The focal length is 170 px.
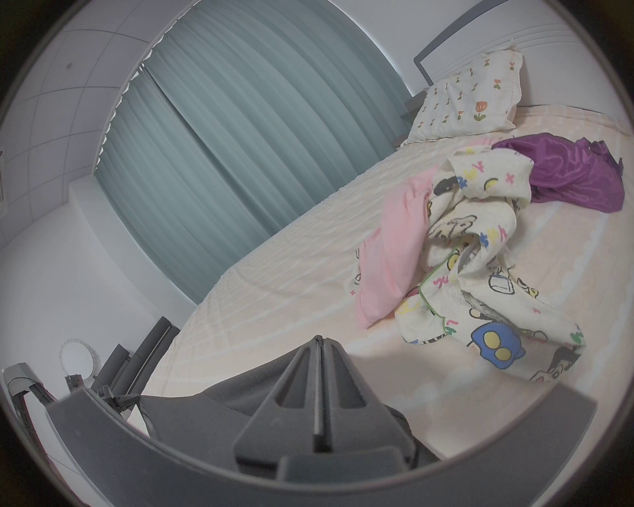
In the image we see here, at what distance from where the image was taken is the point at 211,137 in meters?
1.129

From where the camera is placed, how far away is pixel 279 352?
24.8 centimetres

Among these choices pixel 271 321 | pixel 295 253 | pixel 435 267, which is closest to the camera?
pixel 435 267

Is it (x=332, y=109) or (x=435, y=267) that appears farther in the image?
(x=332, y=109)

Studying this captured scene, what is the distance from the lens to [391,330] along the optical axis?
0.168 m

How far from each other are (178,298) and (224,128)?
6.771ft

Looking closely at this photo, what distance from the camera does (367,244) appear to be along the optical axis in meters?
0.264

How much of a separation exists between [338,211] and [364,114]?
40.58 inches

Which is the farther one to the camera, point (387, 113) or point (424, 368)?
point (387, 113)

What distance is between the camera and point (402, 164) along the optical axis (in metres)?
0.605

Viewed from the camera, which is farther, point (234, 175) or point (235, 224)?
point (235, 224)

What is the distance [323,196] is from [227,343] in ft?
4.155

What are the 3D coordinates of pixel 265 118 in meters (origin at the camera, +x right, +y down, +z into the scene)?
(-0.401, -1.049, 1.088)

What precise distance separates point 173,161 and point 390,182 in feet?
6.006

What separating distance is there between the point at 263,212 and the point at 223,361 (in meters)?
1.326

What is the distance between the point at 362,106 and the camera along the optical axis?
3.397ft

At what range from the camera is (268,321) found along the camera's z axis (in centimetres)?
34.3

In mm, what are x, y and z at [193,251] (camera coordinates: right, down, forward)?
(-1401, -21, 1694)

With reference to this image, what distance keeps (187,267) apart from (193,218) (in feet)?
2.337

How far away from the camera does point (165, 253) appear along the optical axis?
5.531 ft

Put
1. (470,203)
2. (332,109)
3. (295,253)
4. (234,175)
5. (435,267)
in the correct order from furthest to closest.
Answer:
1. (234,175)
2. (332,109)
3. (295,253)
4. (435,267)
5. (470,203)

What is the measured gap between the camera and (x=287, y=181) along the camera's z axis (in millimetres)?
1333

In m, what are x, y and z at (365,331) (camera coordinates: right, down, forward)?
(0.058, 0.093, 0.188)
